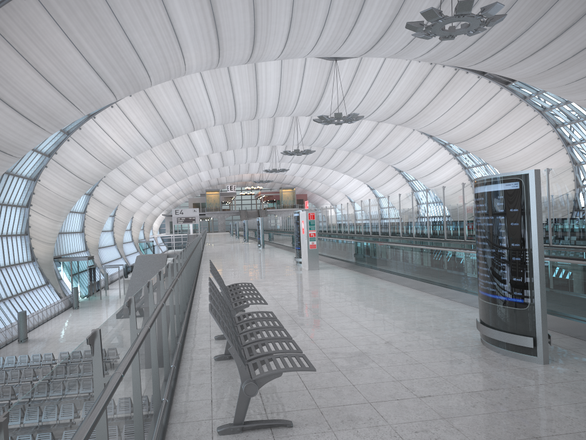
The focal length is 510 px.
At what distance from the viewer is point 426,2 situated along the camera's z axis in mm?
26244

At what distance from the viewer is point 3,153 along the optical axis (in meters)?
26.0

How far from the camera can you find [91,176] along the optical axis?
43.6 metres

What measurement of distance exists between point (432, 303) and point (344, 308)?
1488mm

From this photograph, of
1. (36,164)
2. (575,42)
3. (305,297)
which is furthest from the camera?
(36,164)

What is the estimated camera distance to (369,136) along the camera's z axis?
6361 cm

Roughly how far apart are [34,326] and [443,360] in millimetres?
36050

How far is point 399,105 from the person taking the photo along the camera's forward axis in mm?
46311

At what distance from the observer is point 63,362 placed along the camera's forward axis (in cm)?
164

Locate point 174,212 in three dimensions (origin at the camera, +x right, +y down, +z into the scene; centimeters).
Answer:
(-705, -42, 3014)

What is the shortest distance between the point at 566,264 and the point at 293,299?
196 inches

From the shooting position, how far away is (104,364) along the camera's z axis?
2248 mm

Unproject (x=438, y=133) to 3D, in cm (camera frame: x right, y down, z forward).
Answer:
(1465, -872, 5104)

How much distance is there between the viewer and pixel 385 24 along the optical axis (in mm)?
27922

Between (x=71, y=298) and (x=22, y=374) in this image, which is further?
(x=71, y=298)

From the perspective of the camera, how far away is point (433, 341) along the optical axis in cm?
600

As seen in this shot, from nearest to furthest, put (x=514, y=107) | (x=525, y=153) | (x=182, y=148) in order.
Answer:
1. (x=514, y=107)
2. (x=525, y=153)
3. (x=182, y=148)

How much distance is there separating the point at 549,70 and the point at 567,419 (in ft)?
110

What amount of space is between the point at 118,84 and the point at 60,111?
3.22m

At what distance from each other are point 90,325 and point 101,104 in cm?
1545

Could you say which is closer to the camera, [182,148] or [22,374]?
[22,374]

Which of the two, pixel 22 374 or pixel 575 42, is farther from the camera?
pixel 575 42

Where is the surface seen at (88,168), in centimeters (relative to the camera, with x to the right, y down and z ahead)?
(-1709, -433, 4239)
